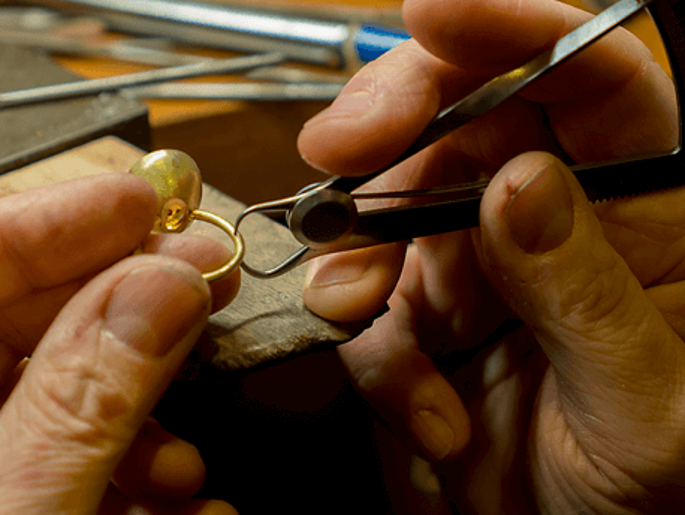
depth to the gold ring at [232, 237]: 24.2 cm
estimated depth of pixel [627, 72]: 25.9 cm
depth at pixel [377, 285]: 25.3 cm
pixel [669, 422] depth estimate: 25.0 cm
